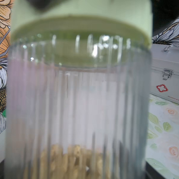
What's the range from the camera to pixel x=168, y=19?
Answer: Approx. 0.102 m
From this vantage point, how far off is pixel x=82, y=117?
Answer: Approx. 0.072 m
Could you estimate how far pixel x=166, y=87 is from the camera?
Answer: Approx. 0.467 m
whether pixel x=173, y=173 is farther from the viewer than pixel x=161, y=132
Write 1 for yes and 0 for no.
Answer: 0
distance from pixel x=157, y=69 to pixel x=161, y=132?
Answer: Approx. 0.223 m
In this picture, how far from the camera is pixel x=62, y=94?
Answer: Approx. 0.070 m
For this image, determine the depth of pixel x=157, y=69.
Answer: Approx. 0.456 m
